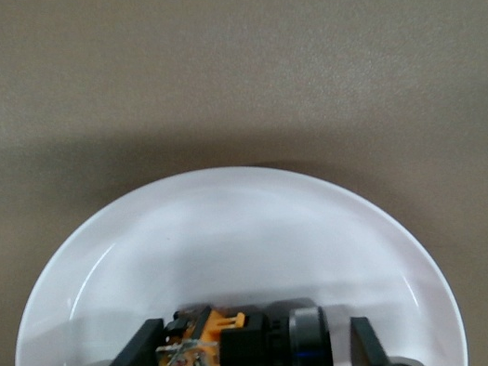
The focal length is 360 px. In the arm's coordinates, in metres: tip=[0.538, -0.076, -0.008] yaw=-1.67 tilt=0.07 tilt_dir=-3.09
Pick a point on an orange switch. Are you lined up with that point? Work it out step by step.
Orange switch: pixel (246, 364)
Where the gripper would land: (257, 328)
Error right in the image: about -0.002 m
Error up in the image: about 0.002 m
Image right, in the arm's axes = (cos(yaw), sin(yaw)) = (cos(-1.67), sin(-1.67)) = (-0.099, -0.995)
Image up, in the arm's axes = (-sin(yaw), cos(yaw)) = (0.995, -0.099)
Move = error right * image right + error up * image up = -0.002 * (-0.099, -0.995) + 0.002 * (0.995, -0.099) = (0.002, 0.002) m
Target = tip + move = (0.538, -0.076) + (0.002, 0.002) = (0.540, -0.074) m
Length of the move = sqrt(0.002^2 + 0.002^2) = 0.003 m
Lined up (within 0.02 m)? 0.003 < 0.02, so yes
